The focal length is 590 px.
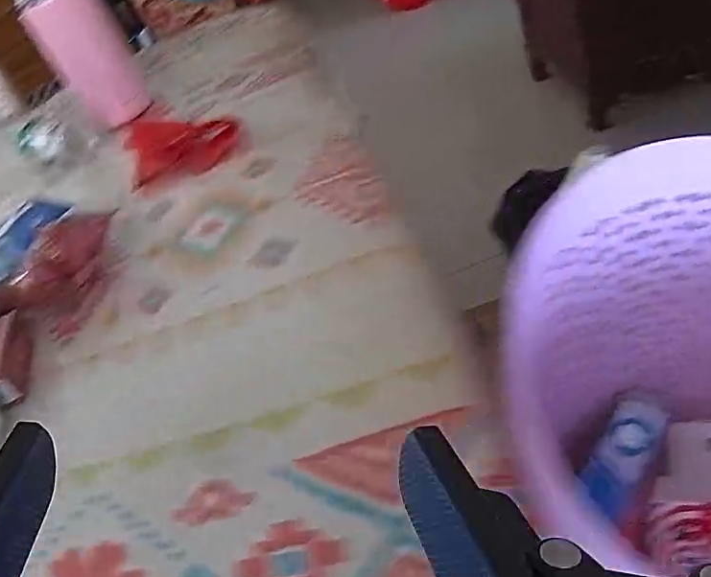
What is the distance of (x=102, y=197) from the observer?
0.42 metres

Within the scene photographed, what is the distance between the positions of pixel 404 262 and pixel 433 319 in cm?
3.9

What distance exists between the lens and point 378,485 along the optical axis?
0.20 metres

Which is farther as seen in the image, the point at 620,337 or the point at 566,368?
the point at 620,337

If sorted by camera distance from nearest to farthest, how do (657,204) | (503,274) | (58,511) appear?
(58,511) → (657,204) → (503,274)

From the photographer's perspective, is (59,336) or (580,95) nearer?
(59,336)

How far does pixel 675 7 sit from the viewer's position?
1.28 metres

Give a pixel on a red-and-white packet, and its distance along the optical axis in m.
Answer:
(701, 492), 0.298 m

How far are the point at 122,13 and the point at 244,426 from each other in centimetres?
287.1

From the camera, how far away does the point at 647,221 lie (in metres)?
0.26

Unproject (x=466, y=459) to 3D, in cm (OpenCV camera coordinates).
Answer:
(4.1, 5.9, 19.9)

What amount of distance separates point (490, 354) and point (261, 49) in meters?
0.41

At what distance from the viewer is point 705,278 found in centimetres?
28.0

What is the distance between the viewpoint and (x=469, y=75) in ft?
6.18

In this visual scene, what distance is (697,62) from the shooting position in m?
1.42

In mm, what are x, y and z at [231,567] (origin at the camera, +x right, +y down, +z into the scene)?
(-40, 100, 191)

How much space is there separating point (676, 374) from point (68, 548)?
342 mm

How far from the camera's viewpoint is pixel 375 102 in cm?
194.1

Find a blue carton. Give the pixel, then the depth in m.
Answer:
(624, 454), 0.316 m
